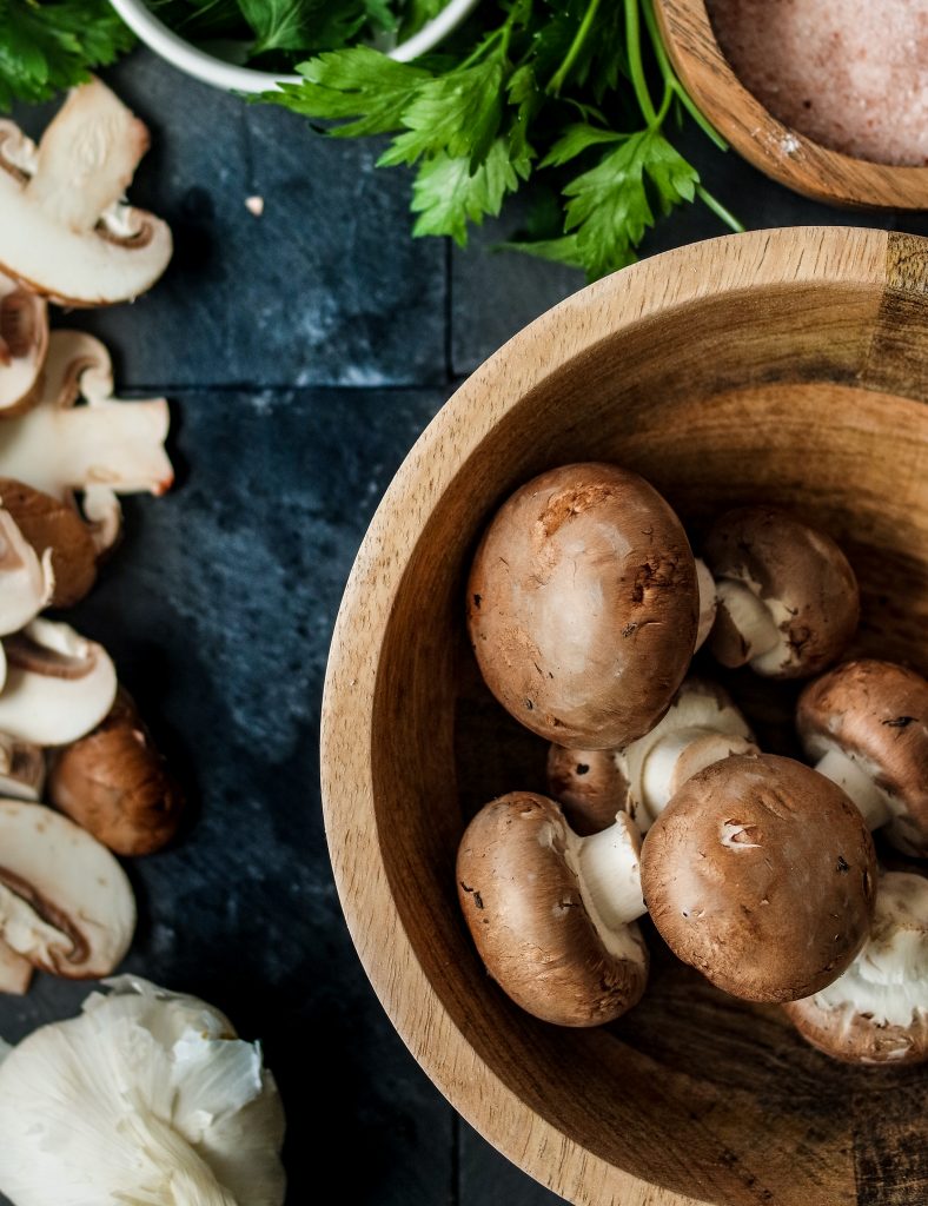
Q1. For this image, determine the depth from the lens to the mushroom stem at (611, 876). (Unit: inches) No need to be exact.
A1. The camera is 14 in from the mushroom stem at (611, 876).

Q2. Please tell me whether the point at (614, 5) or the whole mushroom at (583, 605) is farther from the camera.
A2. Farther: the point at (614, 5)

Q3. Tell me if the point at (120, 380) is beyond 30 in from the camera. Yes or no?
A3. no

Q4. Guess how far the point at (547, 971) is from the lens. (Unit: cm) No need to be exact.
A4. Looks like 34 cm.

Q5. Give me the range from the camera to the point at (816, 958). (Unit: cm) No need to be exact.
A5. 33 cm, roughly.

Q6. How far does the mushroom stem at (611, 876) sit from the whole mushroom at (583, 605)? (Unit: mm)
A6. ~59 mm

